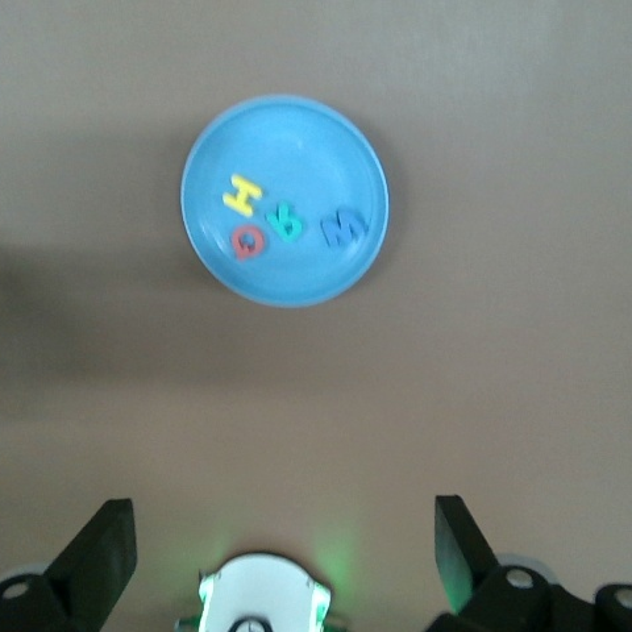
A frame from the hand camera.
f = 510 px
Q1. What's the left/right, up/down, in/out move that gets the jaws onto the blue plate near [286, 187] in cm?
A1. Left: 1.9 centimeters, up: 14.7 centimeters, forward: 35.1 centimeters.

